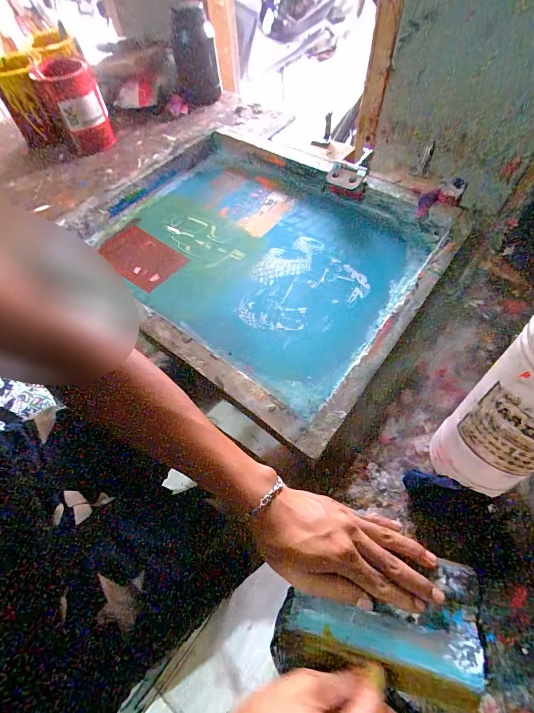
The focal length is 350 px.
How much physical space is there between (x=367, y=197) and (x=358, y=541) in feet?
1.711

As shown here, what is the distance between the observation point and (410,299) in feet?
1.501

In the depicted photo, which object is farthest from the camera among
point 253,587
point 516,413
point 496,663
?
point 253,587

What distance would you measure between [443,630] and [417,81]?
75.3 centimetres

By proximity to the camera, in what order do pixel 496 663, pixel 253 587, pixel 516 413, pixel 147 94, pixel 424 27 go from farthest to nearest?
1. pixel 253 587
2. pixel 147 94
3. pixel 424 27
4. pixel 496 663
5. pixel 516 413

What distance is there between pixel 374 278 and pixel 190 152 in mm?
455

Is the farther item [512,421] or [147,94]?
[147,94]

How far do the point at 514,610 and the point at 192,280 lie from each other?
0.542 meters

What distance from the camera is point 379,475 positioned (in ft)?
1.258

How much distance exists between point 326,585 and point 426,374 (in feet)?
0.894

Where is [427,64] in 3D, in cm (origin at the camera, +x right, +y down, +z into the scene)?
(25.2, -45.8, 54.9)

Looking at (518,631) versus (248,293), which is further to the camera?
(248,293)

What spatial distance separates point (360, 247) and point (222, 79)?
2.254ft

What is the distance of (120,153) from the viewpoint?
29.10 inches

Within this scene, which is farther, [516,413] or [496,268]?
[496,268]

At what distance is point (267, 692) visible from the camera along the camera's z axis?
0.249 metres

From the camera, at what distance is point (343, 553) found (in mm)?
291

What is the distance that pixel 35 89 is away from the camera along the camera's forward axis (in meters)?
0.667

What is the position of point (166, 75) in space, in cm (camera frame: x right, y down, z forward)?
(-24.1, -67.6, 84.1)

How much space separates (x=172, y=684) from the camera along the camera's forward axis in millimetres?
783

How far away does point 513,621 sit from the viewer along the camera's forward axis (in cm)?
31.4

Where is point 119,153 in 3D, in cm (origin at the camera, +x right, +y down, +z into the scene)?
(-31.3, -43.1, 74.0)

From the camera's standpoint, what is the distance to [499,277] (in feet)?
1.708
